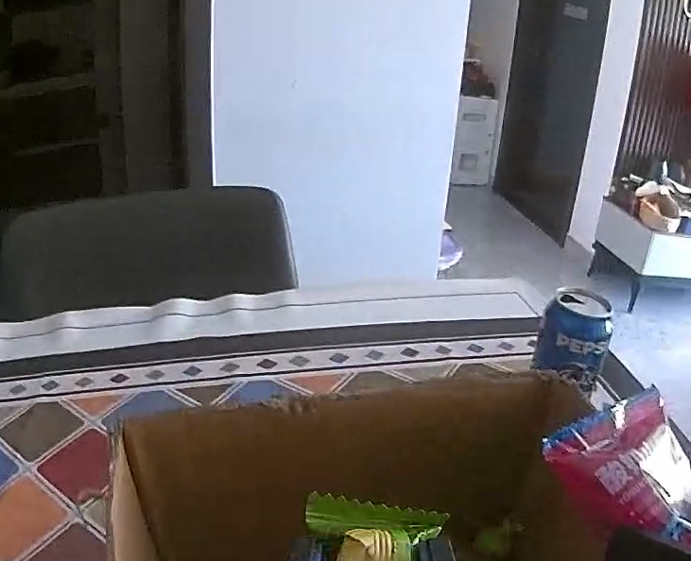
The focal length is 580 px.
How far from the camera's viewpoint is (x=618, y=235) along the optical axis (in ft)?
7.648

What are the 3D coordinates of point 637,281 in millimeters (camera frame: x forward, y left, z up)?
(2240, -1220, 40)

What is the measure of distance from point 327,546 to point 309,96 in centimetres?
132.0

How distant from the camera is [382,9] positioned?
126.4 cm

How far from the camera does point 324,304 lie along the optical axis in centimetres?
66.8

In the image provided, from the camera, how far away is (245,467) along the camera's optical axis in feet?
0.891

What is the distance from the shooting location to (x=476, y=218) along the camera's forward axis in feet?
10.388

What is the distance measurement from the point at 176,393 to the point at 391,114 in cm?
105.3

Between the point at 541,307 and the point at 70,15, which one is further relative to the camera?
the point at 70,15

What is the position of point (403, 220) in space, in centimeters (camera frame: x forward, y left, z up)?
(153.4, -15.0, 16.1)

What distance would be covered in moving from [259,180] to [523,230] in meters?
2.019

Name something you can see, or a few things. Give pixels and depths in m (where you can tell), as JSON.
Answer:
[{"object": "open cardboard box", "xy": [226, 484], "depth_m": 0.273}, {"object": "red bag", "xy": [623, 466]}]

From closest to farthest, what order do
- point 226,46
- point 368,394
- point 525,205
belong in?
point 368,394 → point 226,46 → point 525,205

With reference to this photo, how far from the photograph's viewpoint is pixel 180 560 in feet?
0.953

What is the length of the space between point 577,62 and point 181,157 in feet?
7.837

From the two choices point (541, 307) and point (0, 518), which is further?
point (541, 307)

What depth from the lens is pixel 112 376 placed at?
528mm

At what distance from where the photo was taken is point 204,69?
1.235m
